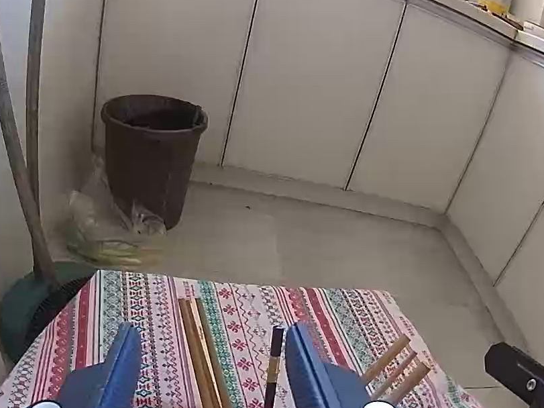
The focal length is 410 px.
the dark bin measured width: 21.5 centimeters
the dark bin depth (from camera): 86.7 centimeters
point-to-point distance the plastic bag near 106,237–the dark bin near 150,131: 28.1 centimeters
